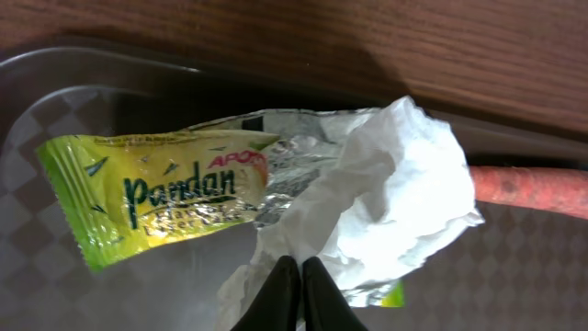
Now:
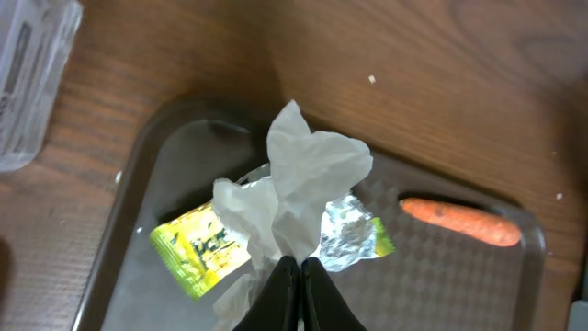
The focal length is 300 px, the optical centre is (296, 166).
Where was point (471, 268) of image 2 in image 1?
[566, 260]
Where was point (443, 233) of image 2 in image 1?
[516, 214]
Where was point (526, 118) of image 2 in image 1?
out of view
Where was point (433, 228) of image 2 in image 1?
[499, 209]
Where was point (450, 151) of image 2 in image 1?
[518, 81]
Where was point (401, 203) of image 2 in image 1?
hidden
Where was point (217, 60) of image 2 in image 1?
out of view
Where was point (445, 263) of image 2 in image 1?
[521, 258]
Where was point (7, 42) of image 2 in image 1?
out of view
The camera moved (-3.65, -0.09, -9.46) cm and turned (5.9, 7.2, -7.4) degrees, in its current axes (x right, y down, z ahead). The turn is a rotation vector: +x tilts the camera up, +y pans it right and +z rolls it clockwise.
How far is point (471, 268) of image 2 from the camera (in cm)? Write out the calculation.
Match in image 1: (566, 260)
Lens distortion: small
With the camera's turn undone = (566, 260) rotated by (-5.9, -7.2, 7.4) degrees = (499, 315)
Shift in y = 315 − 268 = 47 px
Pixels from centre = 315 − 166 = 149 px
Depth = (focal length × move down − pixels from centre × move ahead) ÷ shift = (300 × (-0.09) − 149 × (-9.46)) ÷ 47 = (-27 − (-1409.54)) ÷ 47 = 1382.54 ÷ 47 = 29.4 cm
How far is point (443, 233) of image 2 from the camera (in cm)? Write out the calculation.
Match in image 1: (516, 214)
Lens distortion: small
With the camera's turn undone = (516, 214) rotated by (-5.9, -7.2, 7.4) degrees = (458, 266)
Shift in y = 266 − 233 = 33 px
Pixels from centre = 266 − 166 = 100 px
Depth = (focal length × move down − pixels from centre × move ahead) ÷ shift = (300 × (-0.09) − 100 × (-9.46)) ÷ 33 = (-27 − (-946)) ÷ 33 = 919 ÷ 33 = 27.8 cm
